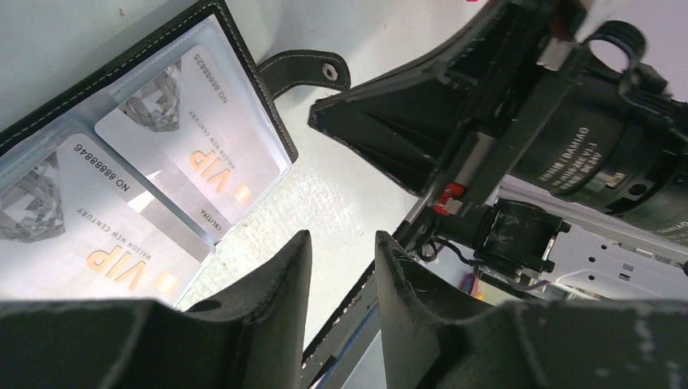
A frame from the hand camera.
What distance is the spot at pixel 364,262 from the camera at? It's 14.6in away.
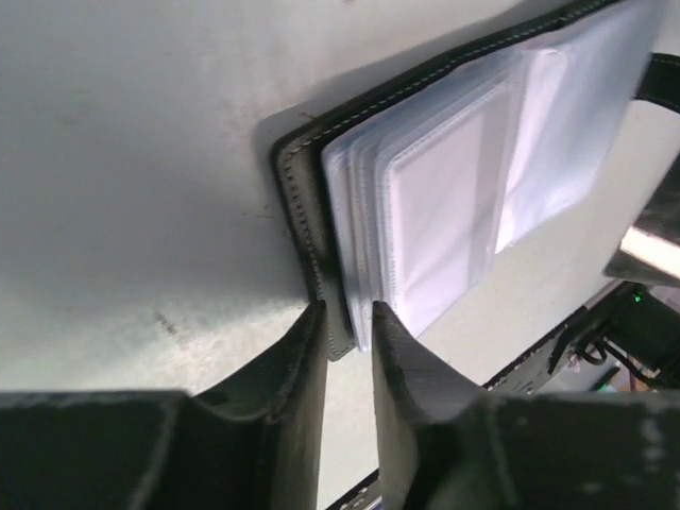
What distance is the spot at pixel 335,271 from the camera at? It's 5.7in away.
